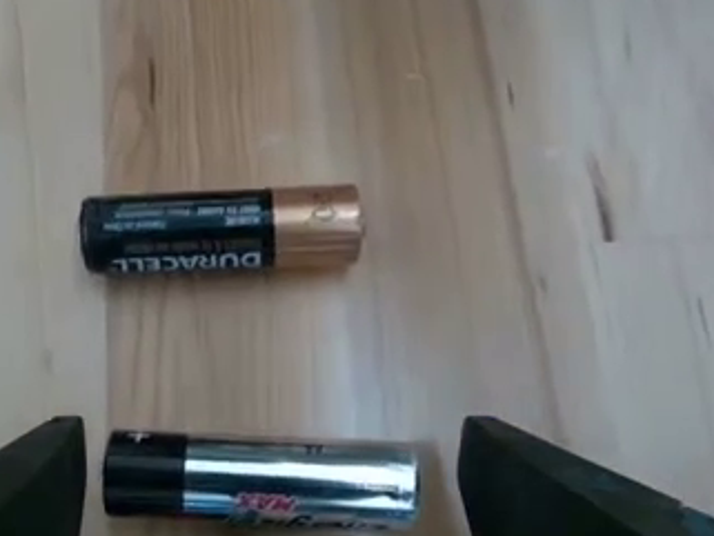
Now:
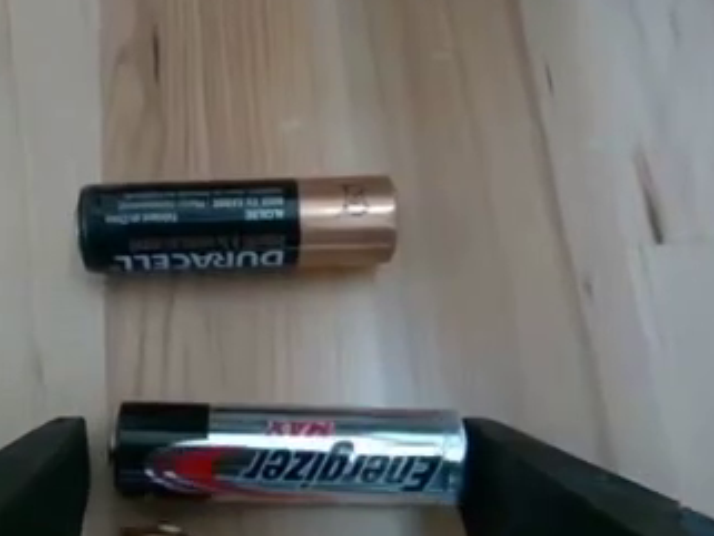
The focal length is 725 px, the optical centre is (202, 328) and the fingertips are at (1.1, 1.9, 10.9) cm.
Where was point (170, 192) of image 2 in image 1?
[159, 202]
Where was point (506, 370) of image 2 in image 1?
[466, 363]
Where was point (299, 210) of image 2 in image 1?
[273, 216]
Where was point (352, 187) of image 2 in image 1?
[321, 196]
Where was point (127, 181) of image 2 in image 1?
[124, 192]
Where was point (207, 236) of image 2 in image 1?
[193, 241]
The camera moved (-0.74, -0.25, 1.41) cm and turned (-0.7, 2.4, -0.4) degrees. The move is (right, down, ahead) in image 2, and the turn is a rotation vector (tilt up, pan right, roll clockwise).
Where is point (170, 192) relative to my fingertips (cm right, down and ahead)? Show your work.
Match in image 1: (159, 202)
Lens distortion: small
Corrected for the turn = (159, 202) rotated by (0.7, -2.4, 0.4) degrees = (129, 192)
Shift in x = 129 - 170 = -41 px
Pixels from centre = 129 - 202 = -73 px
Depth = (focal length * move right - pixels from centre * move ahead) / shift = (725 * (-0.74) - (-73) * 1.41) / (-41) = (-536.5 - (-102.93)) / (-41) = -433.57 / (-41) = 10.6 cm
Right of the camera = (x - centre x) * depth / focal length = (170 - 202) * 10.6 / 725 = -0.5 cm
Down from the camera = (y - centre y) * depth / focal length = (192 - 328) * 10.6 / 725 = -2.0 cm
Offset = (right, down, depth) - fingertips = (-0.5, -2.0, 10.6) - (1.1, 1.9, 10.9) = (-1.6, -3.9, -0.3) cm
Between the fingers? no
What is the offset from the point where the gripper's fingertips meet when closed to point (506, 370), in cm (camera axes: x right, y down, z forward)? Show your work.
Match in image 1: (466, 363)
Lens distortion: small
Corrected for the turn = (466, 363) rotated by (0.7, -2.4, 0.4) degrees = (432, 355)
Shift in x = 432 - 506 = -74 px
Pixels from centre = 432 - 202 = 230 px
Depth = (focal length * move right - pixels from centre * move ahead) / shift = (725 * (-0.74) - 230 * 1.41) / (-74) = (-536.5 - 324.3) / (-74) = -860.8 / (-74) = 11.6 cm
Right of the camera = (x - centre x) * depth / focal length = (506 - 202) * 11.6 / 725 = 4.9 cm
Down from the camera = (y - centre y) * depth / focal length = (370 - 328) * 11.6 / 725 = 0.7 cm
Offset = (right, down, depth) - fingertips = (4.9, 0.7, 11.6) - (1.1, 1.9, 10.9) = (3.8, -1.2, 0.7) cm
Between the fingers? maybe
